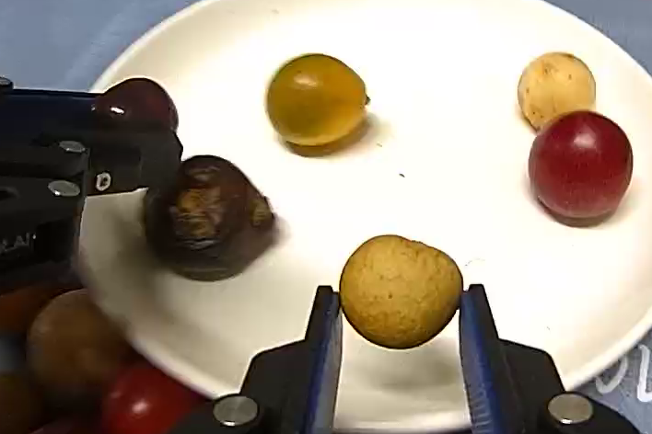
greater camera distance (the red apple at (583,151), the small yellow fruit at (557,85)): The small yellow fruit
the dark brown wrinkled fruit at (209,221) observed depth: 7 in
